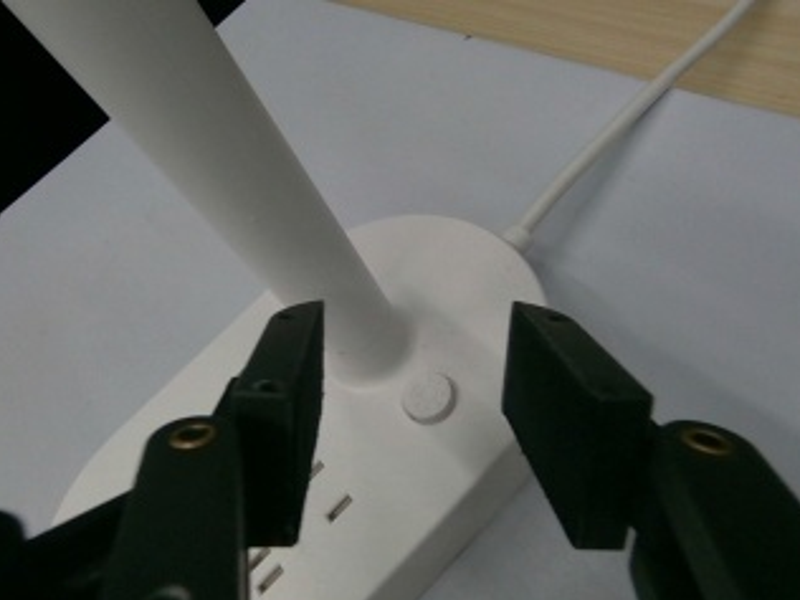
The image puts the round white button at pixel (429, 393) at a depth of fourteen centimetres.
